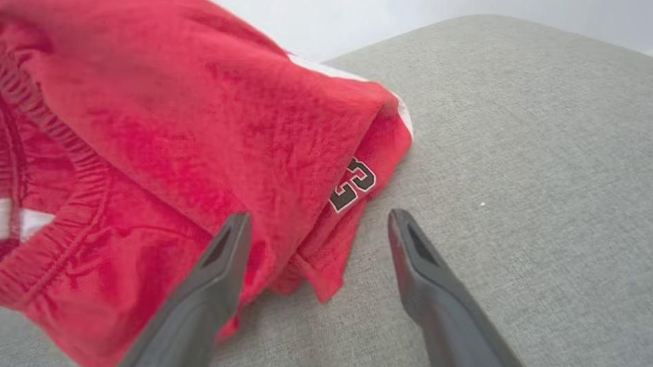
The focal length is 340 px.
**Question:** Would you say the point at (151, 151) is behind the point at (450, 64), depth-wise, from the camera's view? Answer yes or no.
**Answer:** no

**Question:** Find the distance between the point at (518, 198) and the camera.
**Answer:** about 7.5 in

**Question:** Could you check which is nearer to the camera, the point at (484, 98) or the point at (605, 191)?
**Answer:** the point at (605, 191)

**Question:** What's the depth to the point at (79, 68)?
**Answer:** about 5.6 in

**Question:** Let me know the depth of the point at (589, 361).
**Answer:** about 5.0 in

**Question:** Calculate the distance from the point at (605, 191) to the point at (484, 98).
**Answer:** about 4.7 in

